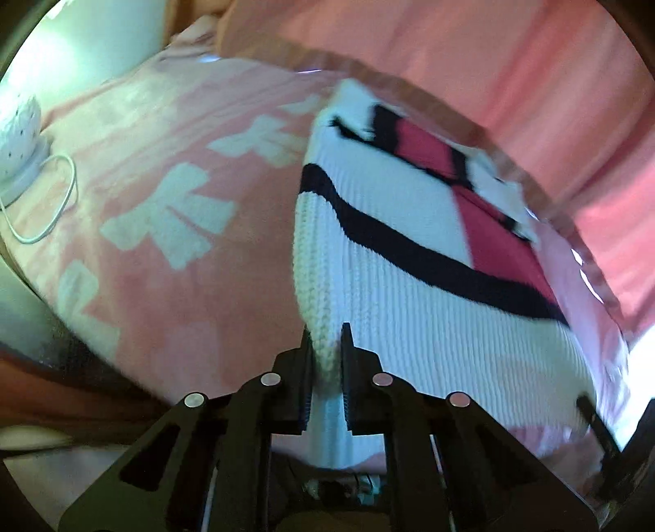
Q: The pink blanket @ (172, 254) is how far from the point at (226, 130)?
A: Looks like 0.176 m.
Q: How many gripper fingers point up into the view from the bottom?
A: Two dark gripper fingers point up into the view.
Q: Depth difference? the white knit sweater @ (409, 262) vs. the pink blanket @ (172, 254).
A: The white knit sweater @ (409, 262) is 0.053 m farther back.
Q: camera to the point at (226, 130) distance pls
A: Roughly 0.254 m from the viewpoint.
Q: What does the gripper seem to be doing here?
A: It seems to be handling a knitted garment laid out on a bed-like surface.
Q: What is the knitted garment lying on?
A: It is lying on pink fabric with a pale bow pattern.
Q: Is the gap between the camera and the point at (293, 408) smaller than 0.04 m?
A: No.
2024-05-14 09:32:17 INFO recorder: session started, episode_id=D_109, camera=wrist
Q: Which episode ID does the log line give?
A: D_109
